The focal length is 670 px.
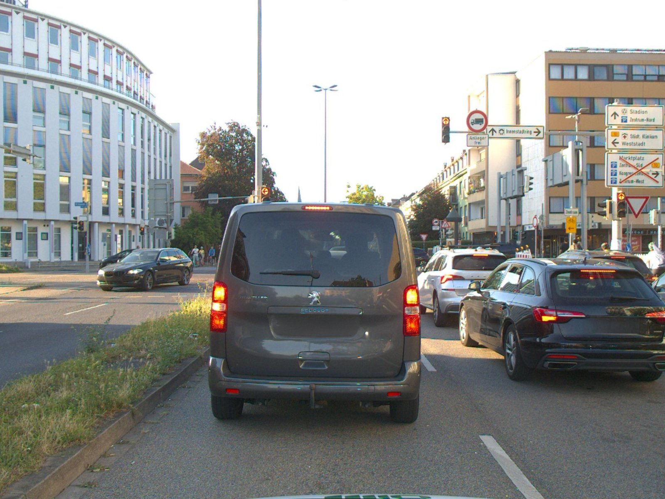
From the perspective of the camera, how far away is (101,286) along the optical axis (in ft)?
91.9

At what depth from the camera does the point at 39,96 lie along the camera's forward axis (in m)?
59.3

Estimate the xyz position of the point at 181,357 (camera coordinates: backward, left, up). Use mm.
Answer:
(-8235, 1838, -1260)

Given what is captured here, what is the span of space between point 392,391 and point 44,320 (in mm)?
12044

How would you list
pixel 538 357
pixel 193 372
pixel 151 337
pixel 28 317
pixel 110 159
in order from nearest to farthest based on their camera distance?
pixel 538 357
pixel 193 372
pixel 151 337
pixel 28 317
pixel 110 159

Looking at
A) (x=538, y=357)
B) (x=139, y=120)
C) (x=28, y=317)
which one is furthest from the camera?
(x=139, y=120)

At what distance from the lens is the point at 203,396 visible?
700 cm

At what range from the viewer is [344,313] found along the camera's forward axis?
5462 millimetres

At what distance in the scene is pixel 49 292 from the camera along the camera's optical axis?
24.4m

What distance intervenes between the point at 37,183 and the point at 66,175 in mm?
4309

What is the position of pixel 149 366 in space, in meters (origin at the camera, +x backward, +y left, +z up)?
(-7.38, 2.01, -1.22)

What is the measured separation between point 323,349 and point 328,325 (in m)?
0.20

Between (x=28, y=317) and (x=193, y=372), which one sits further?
(x=28, y=317)

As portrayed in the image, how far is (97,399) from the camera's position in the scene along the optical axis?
223 inches

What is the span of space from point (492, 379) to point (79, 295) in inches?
738

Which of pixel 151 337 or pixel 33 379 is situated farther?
pixel 151 337

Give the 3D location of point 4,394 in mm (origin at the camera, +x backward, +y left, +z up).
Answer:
(-6119, 2966, -1243)

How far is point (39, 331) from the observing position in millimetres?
12852

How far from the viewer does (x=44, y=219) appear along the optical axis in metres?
59.7

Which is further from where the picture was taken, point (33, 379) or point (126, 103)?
point (126, 103)

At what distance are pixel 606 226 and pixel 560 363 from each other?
2235 inches

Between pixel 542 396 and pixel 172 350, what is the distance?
4245 millimetres

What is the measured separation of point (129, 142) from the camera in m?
69.2
